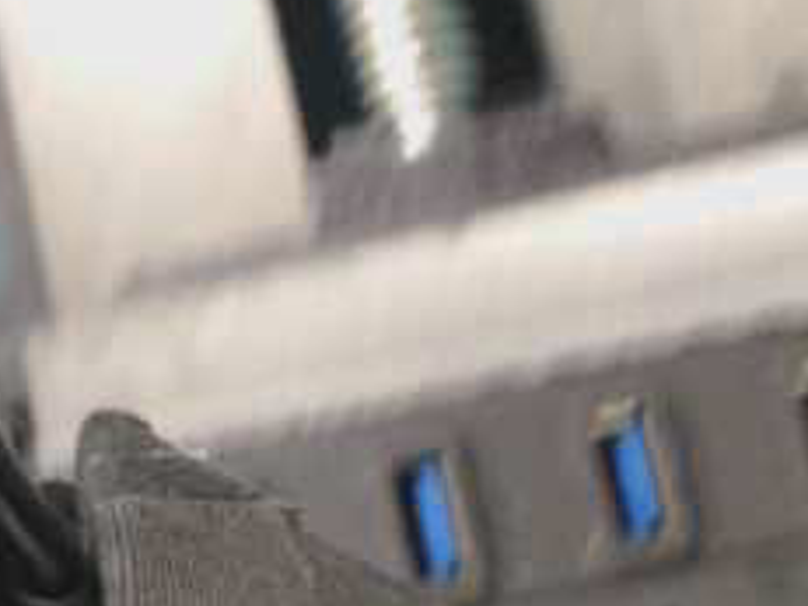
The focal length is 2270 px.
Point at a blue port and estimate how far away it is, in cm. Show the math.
Location: (428, 506)
Edge pixels: (419, 461), (443, 581)
Size in pixels = √((443 - 419)² + (581 - 461)²) = 122 px
True size ≈ 1.3 cm
Distance from the camera = focal length · true size / size in pixels = 2270 · 1.3 / 122 = 24.2 cm
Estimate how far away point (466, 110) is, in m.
0.253
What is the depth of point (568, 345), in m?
0.235
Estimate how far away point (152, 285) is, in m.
0.248
